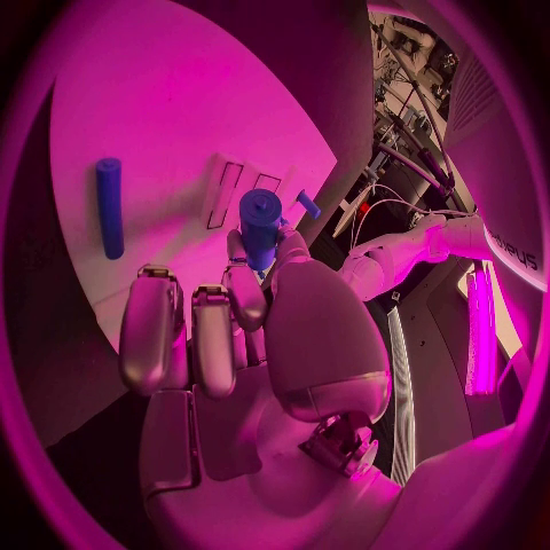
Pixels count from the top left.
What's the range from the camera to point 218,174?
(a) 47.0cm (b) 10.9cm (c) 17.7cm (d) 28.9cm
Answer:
b
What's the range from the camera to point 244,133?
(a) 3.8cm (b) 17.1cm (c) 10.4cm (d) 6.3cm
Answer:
c
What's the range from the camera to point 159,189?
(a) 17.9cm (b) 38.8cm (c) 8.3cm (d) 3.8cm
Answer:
c
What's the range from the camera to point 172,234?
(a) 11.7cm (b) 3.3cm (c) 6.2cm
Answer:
a
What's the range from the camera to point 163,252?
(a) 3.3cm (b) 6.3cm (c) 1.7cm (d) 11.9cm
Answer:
d
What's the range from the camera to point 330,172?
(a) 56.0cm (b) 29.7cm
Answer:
b
